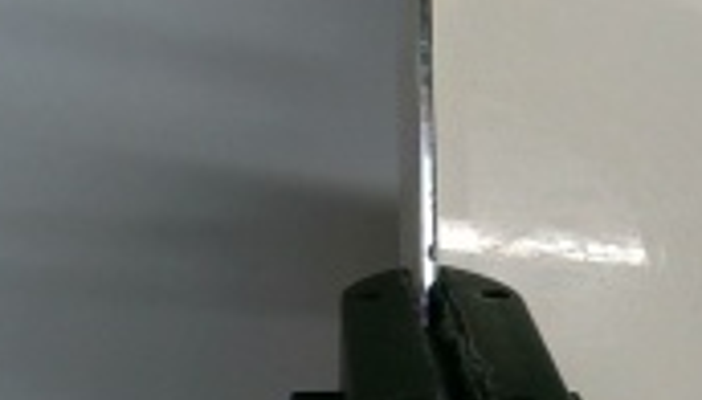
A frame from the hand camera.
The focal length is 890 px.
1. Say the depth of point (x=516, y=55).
~0.156 metres
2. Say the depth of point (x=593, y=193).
~0.152 metres
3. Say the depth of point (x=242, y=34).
~0.218 metres
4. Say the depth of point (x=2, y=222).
~0.172 metres
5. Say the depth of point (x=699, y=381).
~0.142 metres
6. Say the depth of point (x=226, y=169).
~0.201 metres
